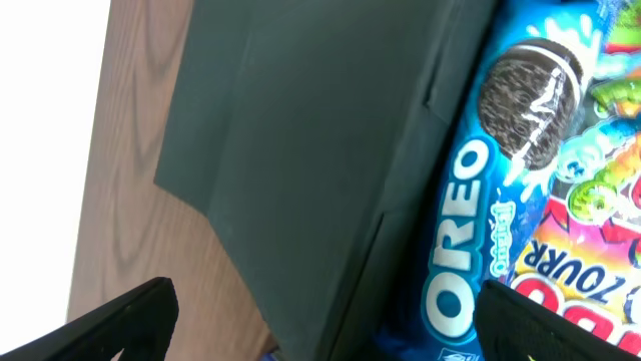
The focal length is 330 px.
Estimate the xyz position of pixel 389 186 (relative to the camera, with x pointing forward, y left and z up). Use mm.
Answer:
(115, -23, -2)

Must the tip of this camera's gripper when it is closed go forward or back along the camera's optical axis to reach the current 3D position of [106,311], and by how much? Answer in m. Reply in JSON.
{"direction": "back", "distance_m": 0.025}

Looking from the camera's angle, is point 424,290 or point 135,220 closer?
point 424,290

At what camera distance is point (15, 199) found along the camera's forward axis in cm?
35.4

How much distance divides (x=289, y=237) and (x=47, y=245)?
1.292ft

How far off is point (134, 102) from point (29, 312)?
297 mm

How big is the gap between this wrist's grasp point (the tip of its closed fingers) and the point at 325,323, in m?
0.038

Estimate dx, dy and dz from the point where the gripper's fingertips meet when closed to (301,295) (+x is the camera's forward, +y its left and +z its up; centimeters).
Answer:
(4.5, 0.8, -1.5)

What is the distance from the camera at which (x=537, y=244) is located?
0.478 ft

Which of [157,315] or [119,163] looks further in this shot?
[119,163]

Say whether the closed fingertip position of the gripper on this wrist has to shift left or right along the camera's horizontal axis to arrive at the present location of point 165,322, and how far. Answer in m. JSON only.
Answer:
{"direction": "left", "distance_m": 0.043}

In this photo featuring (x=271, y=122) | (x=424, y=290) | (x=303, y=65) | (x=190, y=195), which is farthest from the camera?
(x=190, y=195)

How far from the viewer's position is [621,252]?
0.132m

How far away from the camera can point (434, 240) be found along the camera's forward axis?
0.145 m

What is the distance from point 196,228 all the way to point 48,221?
0.237 meters

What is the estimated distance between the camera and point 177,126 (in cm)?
29.3

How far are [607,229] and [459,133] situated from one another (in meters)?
0.073

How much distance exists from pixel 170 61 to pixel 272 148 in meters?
0.183

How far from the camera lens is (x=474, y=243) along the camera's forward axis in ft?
0.439

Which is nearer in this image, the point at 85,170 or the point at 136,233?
the point at 136,233

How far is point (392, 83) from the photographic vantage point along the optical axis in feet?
0.384

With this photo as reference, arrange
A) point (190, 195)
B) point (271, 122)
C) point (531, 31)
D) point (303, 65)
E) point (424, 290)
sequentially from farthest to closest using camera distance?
point (190, 195) → point (271, 122) → point (303, 65) → point (424, 290) → point (531, 31)

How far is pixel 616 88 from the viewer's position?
0.129 meters

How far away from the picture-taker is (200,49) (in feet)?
0.914

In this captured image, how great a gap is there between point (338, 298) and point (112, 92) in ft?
1.166

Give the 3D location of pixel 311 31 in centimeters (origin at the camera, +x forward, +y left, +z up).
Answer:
(17.6, 0.6, 8.1)

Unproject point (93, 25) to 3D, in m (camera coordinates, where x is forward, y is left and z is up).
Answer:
(0.361, 0.258, 0.175)
